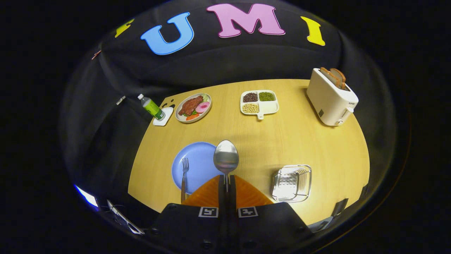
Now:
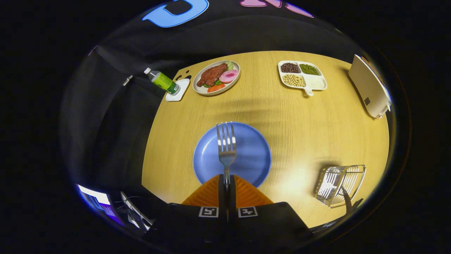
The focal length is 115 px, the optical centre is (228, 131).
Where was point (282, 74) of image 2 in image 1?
[242, 104]
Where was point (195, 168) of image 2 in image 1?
[174, 179]
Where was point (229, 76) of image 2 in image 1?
[203, 107]
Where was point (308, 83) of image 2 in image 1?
[262, 109]
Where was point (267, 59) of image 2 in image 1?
[234, 91]
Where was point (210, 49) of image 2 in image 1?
[191, 82]
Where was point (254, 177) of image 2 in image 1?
hidden
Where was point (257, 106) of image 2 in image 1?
[220, 131]
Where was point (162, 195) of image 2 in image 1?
[146, 202]
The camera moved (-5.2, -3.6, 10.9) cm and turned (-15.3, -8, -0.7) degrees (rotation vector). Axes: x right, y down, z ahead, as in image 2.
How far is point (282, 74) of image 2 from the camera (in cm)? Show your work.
In image 1: (242, 104)
Lens distortion: too large to triangulate
Estimated depth ≈ 31.0 cm
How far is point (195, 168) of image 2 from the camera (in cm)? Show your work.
In image 1: (174, 179)
Lens distortion: too large to triangulate
Estimated depth ≈ 29.8 cm
